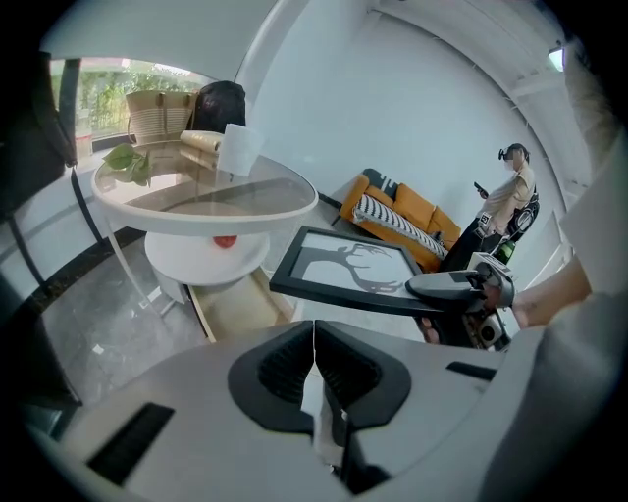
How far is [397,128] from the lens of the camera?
1.399m

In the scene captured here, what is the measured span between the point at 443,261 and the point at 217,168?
2050 millimetres

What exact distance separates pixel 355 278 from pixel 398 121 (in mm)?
2221

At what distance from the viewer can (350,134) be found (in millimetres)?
1599

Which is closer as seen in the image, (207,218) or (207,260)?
(207,218)

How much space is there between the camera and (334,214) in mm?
1938

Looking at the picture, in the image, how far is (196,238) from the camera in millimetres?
438

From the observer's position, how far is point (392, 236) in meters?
1.392

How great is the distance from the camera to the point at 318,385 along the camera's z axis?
465 millimetres

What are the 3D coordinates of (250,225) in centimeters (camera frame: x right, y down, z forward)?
(-9.2, -3.2, 20.7)

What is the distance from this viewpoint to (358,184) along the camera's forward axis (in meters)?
1.279

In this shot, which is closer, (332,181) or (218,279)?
(218,279)

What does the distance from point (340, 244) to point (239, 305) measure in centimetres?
41.0

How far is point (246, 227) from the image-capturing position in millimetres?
205

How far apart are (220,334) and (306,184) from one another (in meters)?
0.551

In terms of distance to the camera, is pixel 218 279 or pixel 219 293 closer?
pixel 218 279

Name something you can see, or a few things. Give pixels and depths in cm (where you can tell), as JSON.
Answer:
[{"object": "round table", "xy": [294, 207]}, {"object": "person", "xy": [511, 196]}, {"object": "drawer", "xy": [233, 307], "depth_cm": 43.1}, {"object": "orange sofa", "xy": [407, 211], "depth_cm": 161.2}]

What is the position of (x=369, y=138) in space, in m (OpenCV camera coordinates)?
(0.711, -1.387, 1.570)
